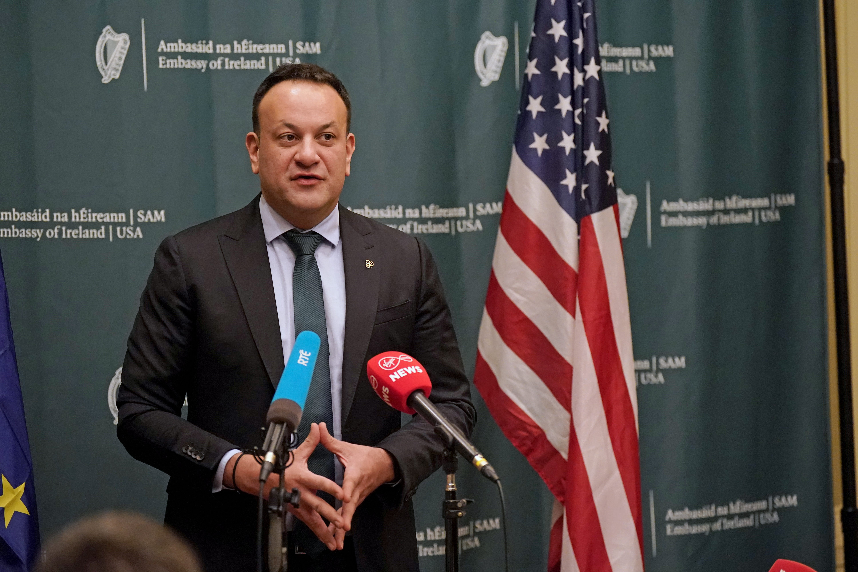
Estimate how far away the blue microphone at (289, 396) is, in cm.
314.3
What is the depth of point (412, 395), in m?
3.281
